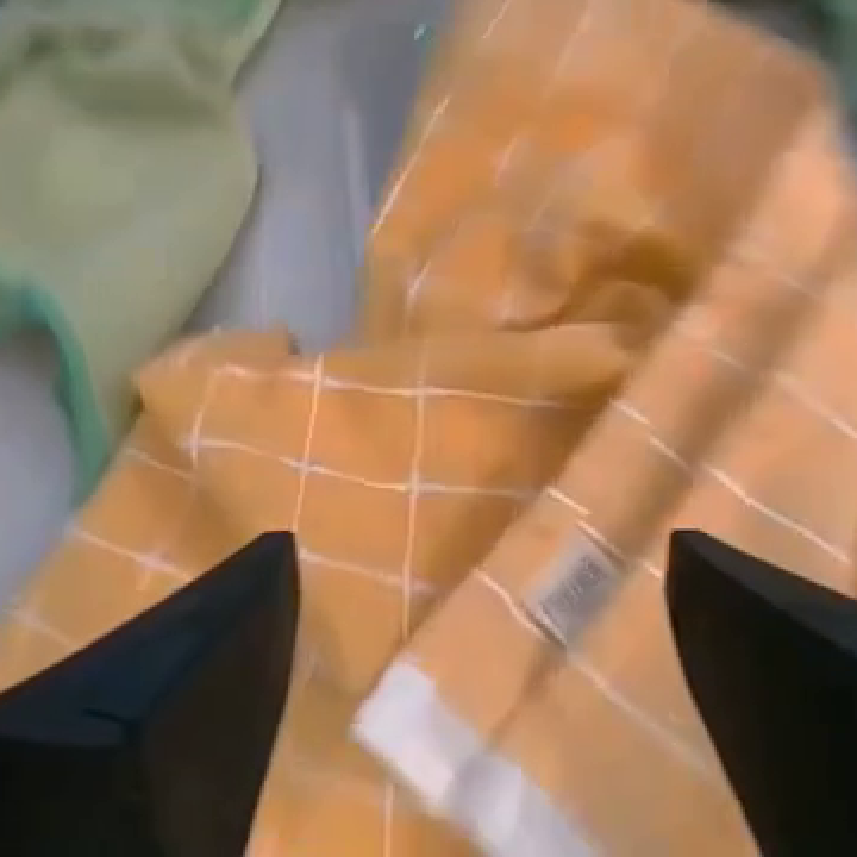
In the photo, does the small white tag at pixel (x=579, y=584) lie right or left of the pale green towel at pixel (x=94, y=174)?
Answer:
Right.
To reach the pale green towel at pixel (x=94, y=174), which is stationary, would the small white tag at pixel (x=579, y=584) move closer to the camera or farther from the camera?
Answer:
Farther.
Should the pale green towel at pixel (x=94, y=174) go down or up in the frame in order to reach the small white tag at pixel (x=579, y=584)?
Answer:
Down.
